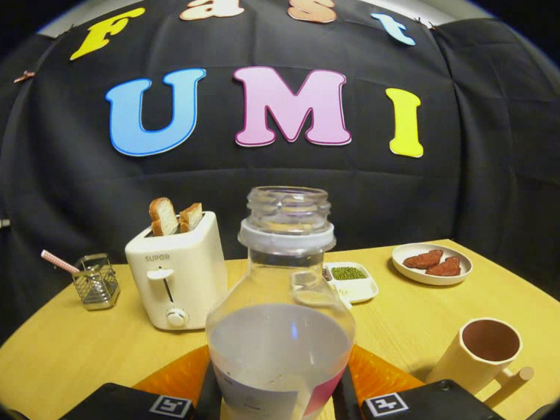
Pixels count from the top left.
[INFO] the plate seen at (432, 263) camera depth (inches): 19.3
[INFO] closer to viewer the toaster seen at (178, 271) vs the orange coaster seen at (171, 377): orange coaster
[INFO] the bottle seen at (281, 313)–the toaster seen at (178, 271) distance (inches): 9.9
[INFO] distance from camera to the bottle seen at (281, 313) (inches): 3.0
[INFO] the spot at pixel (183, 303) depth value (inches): 11.6
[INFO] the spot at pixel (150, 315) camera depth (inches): 11.8
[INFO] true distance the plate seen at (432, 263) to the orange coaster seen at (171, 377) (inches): 23.3
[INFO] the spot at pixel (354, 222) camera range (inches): 30.1
